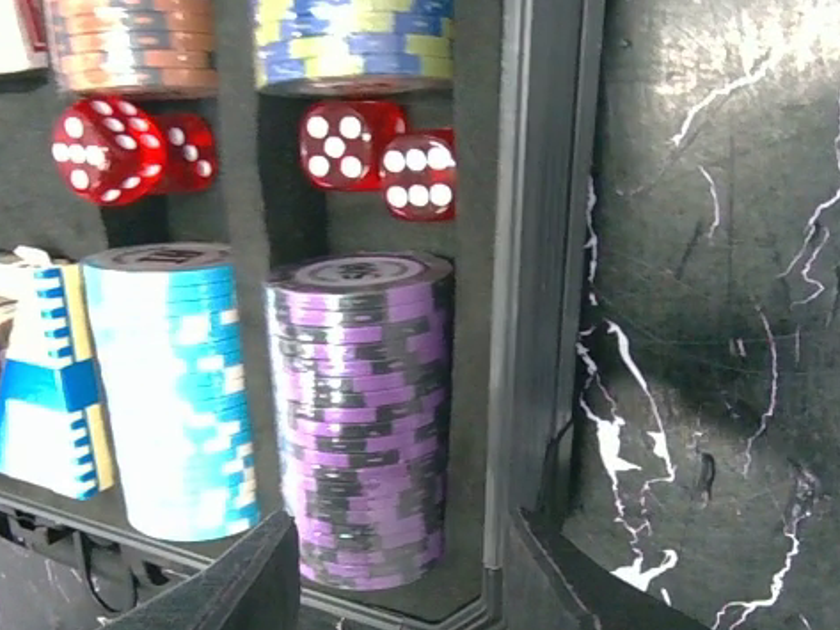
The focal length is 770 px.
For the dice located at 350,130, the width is 2 centimeters.
